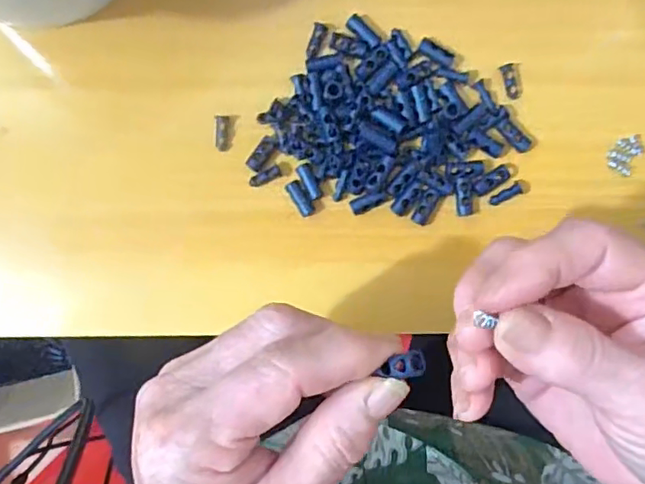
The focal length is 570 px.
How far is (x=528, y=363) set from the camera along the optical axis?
177mm

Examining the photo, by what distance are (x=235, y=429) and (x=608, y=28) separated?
27.6 centimetres

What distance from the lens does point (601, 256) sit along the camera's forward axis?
18.1cm

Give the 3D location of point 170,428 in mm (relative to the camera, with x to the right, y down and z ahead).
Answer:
(-44, 54, 160)

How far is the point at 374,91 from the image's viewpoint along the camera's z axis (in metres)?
0.283

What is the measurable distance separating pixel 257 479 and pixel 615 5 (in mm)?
286

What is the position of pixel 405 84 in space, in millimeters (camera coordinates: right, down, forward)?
(41, -77, 284)

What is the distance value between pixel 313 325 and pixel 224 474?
2.10 inches

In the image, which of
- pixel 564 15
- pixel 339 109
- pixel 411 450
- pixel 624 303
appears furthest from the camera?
pixel 411 450

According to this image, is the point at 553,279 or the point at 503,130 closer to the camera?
the point at 553,279

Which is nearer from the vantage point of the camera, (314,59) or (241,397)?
(241,397)

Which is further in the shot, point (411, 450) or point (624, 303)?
point (411, 450)

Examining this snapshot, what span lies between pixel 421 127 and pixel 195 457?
0.628 feet

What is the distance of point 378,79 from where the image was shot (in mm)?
283

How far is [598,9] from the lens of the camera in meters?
0.301

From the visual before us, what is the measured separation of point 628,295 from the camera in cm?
19.3

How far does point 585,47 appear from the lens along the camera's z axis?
307mm

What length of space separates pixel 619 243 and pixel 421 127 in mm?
124

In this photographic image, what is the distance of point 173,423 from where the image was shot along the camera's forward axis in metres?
0.161

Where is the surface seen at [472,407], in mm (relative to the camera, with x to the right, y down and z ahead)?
(51, 56, 191)

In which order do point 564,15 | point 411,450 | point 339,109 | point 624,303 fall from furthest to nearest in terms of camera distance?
point 411,450 → point 564,15 → point 339,109 → point 624,303

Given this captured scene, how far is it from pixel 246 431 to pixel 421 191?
16.2cm

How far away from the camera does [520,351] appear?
0.176 meters
